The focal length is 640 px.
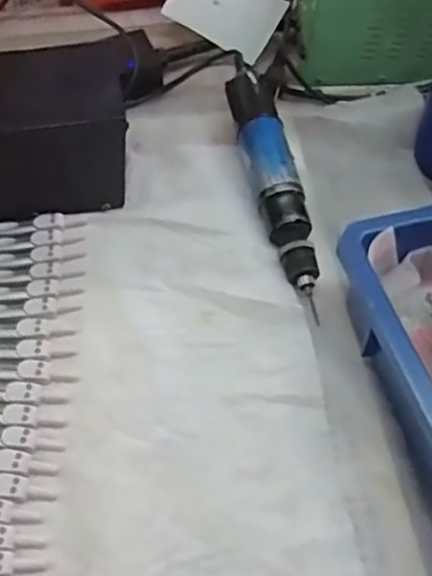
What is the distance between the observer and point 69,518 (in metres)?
0.40

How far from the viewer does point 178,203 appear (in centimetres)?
53.7

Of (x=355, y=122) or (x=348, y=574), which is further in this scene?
(x=355, y=122)

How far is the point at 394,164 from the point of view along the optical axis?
570mm

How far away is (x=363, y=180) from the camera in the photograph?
570 mm

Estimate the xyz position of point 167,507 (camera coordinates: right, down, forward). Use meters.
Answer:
(-0.030, 0.136, 0.398)

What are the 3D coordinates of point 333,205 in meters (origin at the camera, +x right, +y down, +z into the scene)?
(0.103, -0.072, 0.566)

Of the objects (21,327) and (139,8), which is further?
(139,8)

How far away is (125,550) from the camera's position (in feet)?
1.25

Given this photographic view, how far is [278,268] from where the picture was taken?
49.4cm

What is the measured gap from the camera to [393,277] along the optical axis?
18.46 inches

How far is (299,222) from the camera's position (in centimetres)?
49.5

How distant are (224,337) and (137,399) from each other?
0.08 m

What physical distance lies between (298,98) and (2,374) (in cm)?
36.8

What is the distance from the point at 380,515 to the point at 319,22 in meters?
0.41

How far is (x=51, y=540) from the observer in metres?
0.39

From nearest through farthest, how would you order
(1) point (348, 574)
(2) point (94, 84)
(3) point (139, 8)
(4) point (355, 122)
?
(1) point (348, 574)
(2) point (94, 84)
(4) point (355, 122)
(3) point (139, 8)

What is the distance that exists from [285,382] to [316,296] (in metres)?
0.08

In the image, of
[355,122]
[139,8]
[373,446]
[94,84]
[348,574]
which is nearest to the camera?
[348,574]

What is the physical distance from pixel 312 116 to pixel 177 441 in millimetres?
318

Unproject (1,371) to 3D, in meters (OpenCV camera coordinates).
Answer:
(-0.152, 0.059, 0.448)

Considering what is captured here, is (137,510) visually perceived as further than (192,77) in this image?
No

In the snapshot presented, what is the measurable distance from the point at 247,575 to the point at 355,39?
1.514ft
